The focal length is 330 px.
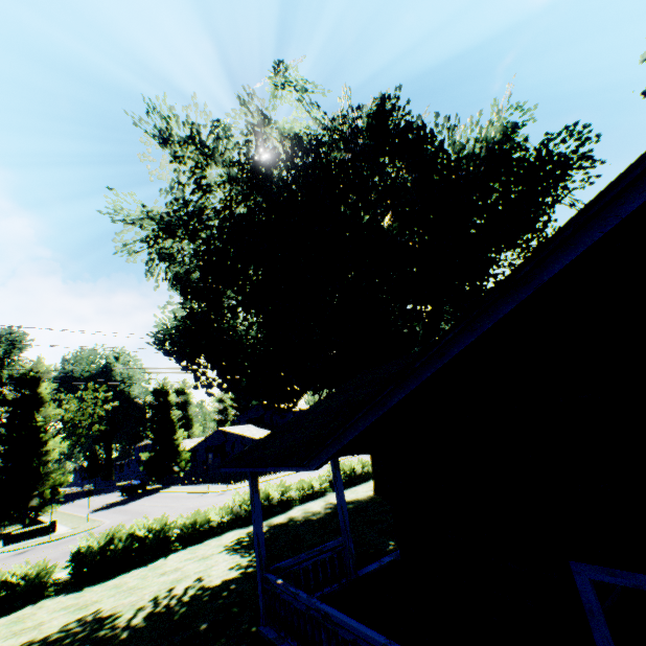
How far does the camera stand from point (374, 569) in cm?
924

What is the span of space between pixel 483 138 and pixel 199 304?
16762 millimetres

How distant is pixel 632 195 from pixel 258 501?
28.5ft

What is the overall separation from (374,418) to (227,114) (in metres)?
19.5

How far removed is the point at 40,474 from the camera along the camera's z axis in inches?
1273

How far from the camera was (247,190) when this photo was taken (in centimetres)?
1911

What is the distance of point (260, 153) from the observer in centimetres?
1932

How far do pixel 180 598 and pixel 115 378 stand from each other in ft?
247

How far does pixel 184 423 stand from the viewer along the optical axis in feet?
253

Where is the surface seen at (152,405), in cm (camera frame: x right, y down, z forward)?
(-2582, 1242, 5085)

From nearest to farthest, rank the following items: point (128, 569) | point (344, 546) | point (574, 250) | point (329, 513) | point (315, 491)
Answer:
point (574, 250) → point (344, 546) → point (128, 569) → point (329, 513) → point (315, 491)

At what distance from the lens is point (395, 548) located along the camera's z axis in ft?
35.8

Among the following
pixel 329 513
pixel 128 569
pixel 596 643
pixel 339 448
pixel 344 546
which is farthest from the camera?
pixel 329 513

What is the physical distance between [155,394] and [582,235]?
5879cm

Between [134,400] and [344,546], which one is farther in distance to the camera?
[134,400]

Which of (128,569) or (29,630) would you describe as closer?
(29,630)

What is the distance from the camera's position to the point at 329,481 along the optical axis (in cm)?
2371

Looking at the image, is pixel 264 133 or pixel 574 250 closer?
pixel 574 250

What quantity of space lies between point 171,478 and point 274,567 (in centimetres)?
4809

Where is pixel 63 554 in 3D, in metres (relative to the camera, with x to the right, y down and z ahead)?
(-13.98, 12.47, 18.15)

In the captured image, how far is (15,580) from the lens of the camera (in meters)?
12.0

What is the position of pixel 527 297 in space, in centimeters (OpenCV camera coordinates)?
(165, -21, 268)

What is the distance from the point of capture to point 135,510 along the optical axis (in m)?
29.7
